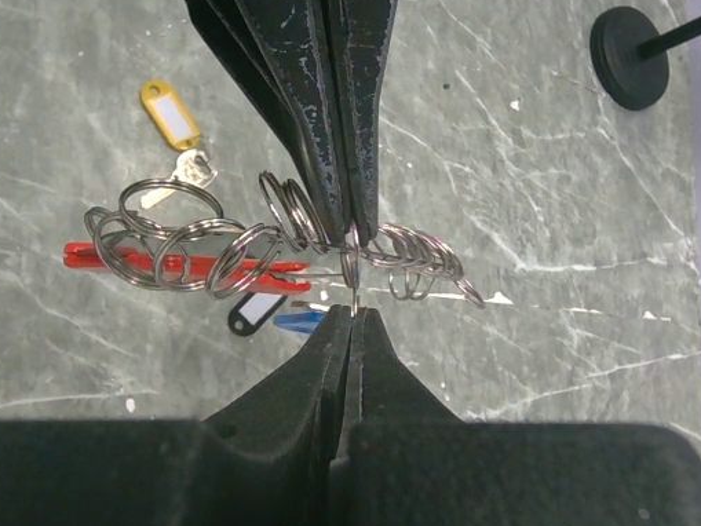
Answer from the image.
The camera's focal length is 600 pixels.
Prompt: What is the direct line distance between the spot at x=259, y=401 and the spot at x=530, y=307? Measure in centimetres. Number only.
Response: 46.2

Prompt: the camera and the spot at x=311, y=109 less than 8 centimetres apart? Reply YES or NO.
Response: NO

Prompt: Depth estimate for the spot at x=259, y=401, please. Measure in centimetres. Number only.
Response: 8.8

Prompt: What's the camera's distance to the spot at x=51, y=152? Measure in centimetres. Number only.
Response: 35.5

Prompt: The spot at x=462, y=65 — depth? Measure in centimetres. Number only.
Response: 50.9

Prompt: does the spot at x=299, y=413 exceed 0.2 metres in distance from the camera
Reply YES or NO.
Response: NO

